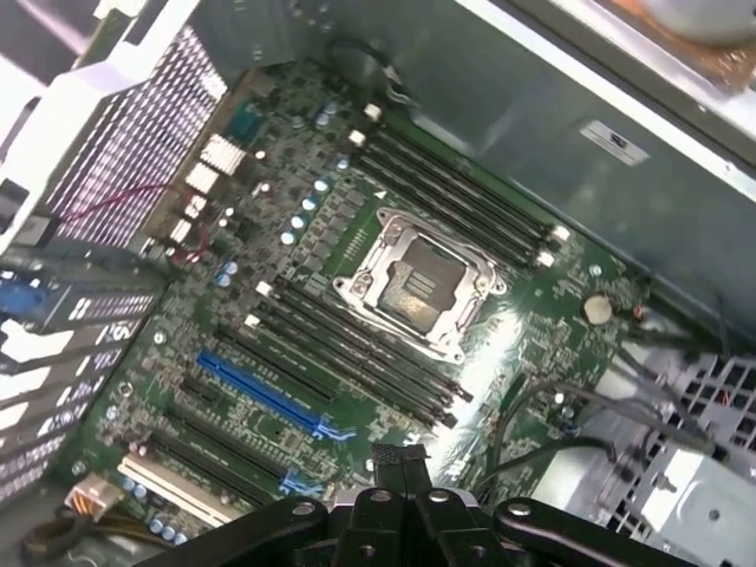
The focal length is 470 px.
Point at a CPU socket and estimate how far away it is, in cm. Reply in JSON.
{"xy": [421, 286], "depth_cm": 31.7}
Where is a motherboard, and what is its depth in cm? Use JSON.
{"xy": [376, 292], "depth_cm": 31.0}
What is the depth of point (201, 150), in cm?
28.3
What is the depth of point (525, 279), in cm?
32.3
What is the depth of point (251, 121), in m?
0.31
